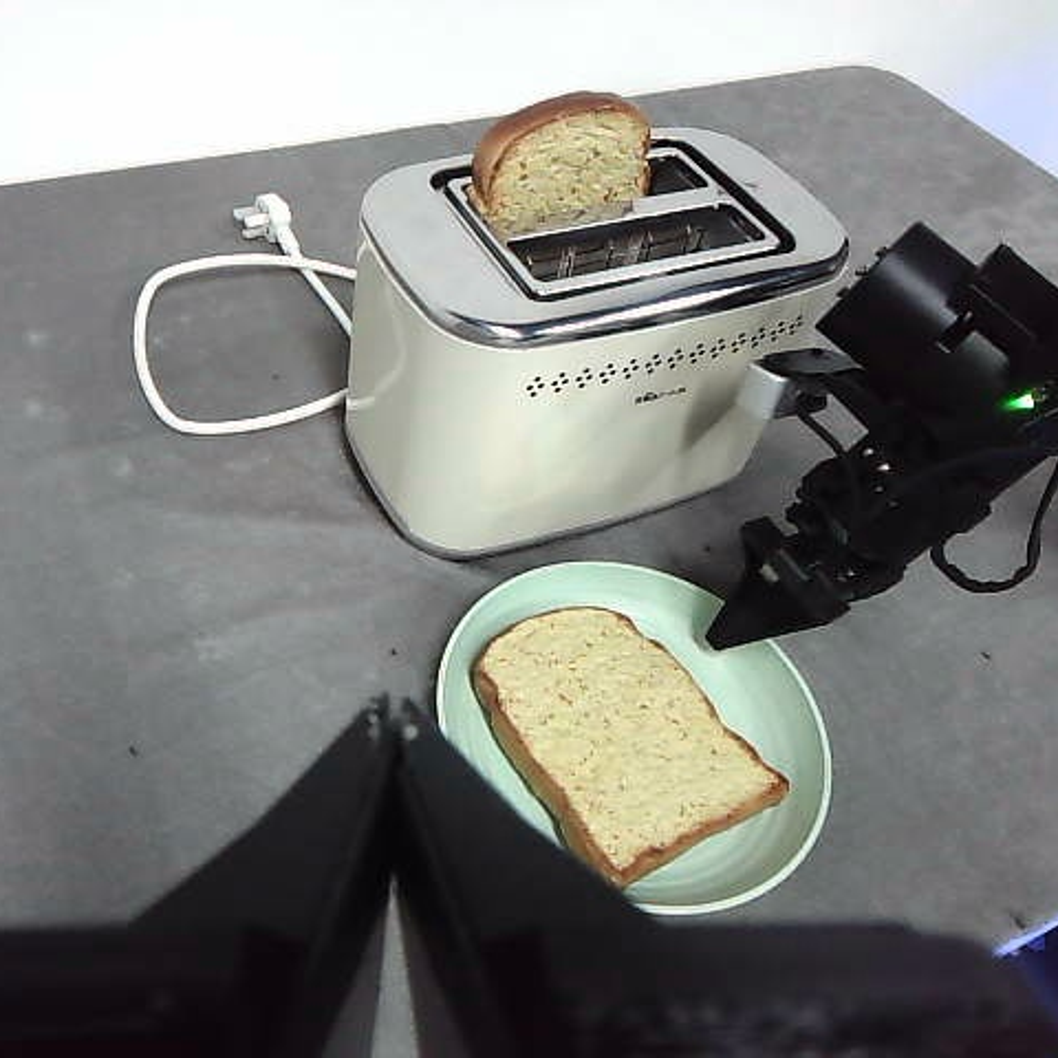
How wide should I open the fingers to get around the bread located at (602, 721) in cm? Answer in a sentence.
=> In reality, the bread located at (602, 721) is 13.6 cm wide.
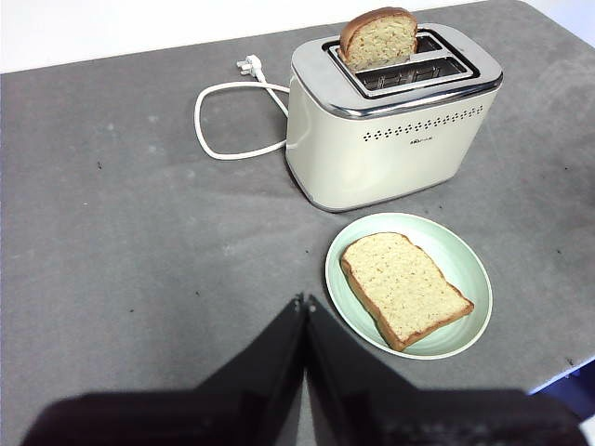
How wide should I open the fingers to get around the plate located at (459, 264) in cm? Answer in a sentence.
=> In reality, the plate located at (459, 264) is 19.5 cm wide.
